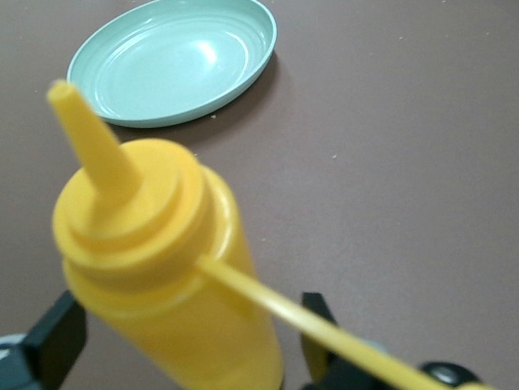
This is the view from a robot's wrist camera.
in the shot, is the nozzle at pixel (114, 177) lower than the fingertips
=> No.
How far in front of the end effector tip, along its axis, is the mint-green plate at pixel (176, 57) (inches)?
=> The mint-green plate at pixel (176, 57) is 9.4 in ahead.
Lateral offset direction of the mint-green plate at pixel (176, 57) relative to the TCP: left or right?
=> Left.
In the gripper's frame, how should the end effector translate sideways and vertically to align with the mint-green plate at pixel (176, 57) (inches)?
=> The in-plane displacement from the gripper axis to the mint-green plate at pixel (176, 57) amounts to 1.3 in to the left and 5.2 in up.
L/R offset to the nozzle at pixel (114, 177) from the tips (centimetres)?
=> Should be 1.2 cm to the left.
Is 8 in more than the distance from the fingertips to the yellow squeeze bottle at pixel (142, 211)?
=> Yes.
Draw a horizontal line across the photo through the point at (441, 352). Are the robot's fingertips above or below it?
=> In the photo, the robot's fingertips are above the point at (441, 352).
